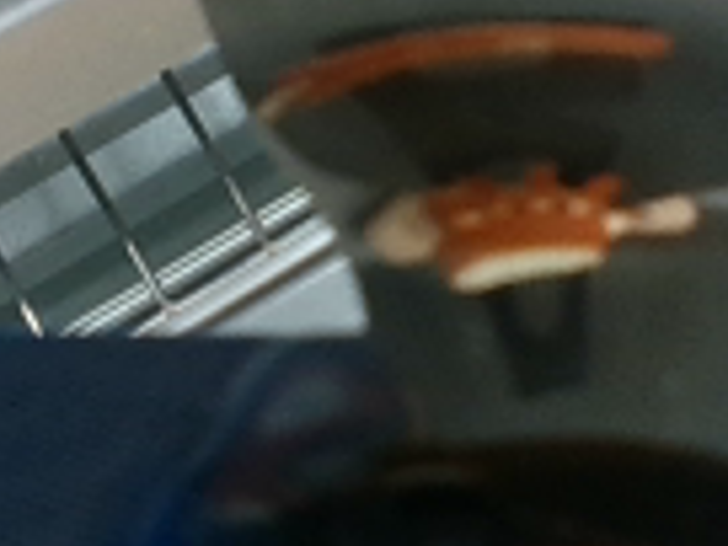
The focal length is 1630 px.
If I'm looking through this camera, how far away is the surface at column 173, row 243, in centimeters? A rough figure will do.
30
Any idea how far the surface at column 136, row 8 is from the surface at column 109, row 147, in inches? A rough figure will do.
6
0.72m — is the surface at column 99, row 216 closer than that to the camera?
yes
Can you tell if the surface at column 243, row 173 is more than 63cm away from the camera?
no
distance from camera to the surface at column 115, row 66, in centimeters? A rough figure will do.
16
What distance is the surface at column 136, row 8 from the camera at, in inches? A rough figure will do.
6
